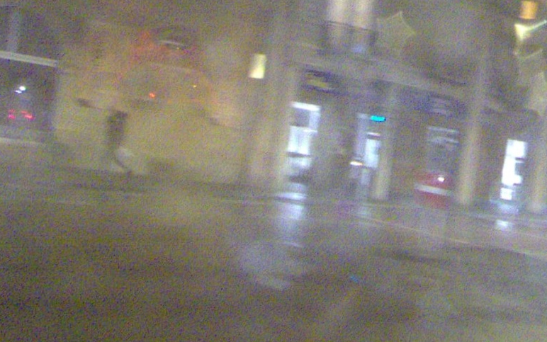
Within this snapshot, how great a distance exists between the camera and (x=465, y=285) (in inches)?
336

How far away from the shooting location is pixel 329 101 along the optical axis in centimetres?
2711

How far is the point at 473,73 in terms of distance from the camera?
25.5 metres

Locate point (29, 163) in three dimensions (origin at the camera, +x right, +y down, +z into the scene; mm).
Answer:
(-5906, -188, 19461)

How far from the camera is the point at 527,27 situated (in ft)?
84.1

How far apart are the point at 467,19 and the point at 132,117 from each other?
41.6 ft

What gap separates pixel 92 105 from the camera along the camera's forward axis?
20.1 meters

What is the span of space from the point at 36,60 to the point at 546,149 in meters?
18.2

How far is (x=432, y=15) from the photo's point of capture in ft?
78.6

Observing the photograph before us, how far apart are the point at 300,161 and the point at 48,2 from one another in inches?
433

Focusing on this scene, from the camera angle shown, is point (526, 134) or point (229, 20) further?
point (526, 134)

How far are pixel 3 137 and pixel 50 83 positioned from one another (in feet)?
5.62

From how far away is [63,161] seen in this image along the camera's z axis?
19980 mm

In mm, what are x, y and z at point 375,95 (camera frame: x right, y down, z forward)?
(3455, -2472, 23678)

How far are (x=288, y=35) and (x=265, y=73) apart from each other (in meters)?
1.43

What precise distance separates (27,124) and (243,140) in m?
5.55

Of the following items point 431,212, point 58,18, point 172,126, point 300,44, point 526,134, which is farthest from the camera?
point 526,134

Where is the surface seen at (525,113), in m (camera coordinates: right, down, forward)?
(11.54, -2.56, 30.75)

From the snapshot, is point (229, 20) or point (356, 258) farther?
point (229, 20)

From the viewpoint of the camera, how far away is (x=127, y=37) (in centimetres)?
2016

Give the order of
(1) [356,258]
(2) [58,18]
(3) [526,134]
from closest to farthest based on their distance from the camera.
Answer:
1. (1) [356,258]
2. (2) [58,18]
3. (3) [526,134]

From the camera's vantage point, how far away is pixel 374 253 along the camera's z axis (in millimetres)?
10497

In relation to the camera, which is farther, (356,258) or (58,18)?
(58,18)
